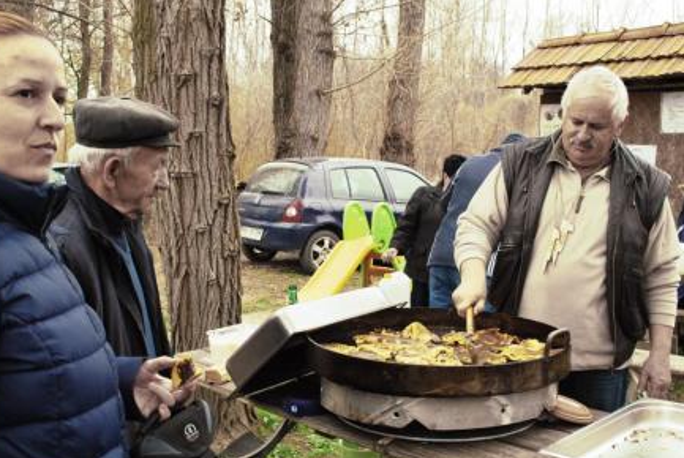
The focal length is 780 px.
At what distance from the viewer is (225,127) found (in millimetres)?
4515

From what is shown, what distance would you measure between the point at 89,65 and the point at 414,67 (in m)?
8.35

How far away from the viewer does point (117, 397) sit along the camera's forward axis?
5.54 feet

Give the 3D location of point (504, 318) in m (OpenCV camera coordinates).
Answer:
(0.57, 0.32, 2.76)

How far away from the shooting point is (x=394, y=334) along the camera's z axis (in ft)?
9.02

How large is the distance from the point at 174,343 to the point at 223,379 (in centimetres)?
167

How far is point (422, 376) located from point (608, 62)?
6651 mm

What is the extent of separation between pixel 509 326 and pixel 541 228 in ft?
1.76

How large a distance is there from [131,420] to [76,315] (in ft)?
2.16

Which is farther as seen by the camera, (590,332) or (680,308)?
(680,308)

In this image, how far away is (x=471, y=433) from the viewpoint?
7.12 feet

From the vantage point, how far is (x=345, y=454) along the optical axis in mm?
3178

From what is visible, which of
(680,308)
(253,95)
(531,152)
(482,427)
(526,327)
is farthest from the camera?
(253,95)

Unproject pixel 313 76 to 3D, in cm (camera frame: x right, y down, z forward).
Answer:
(-45, -238, 1236)

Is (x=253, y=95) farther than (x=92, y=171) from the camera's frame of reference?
Yes

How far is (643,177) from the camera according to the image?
3033mm

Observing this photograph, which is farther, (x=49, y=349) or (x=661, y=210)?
(x=661, y=210)

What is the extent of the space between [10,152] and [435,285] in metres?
4.25

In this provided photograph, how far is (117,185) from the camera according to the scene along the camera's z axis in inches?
92.9

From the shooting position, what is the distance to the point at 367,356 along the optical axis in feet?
7.65

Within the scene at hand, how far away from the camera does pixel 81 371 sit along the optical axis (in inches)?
61.0

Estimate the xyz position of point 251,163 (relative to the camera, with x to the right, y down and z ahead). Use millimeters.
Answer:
(-2212, -1605, 19303)

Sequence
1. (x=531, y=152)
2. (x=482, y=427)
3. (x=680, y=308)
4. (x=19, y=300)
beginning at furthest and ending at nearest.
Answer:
1. (x=680, y=308)
2. (x=531, y=152)
3. (x=482, y=427)
4. (x=19, y=300)
